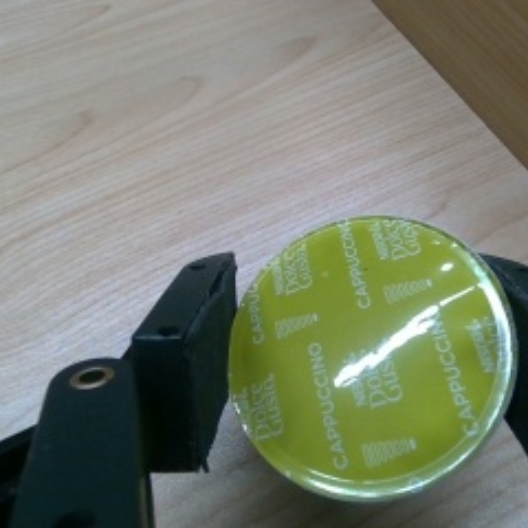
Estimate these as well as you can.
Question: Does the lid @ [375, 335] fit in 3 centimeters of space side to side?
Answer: Nope.

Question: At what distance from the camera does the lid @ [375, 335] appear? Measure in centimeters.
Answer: 7.4

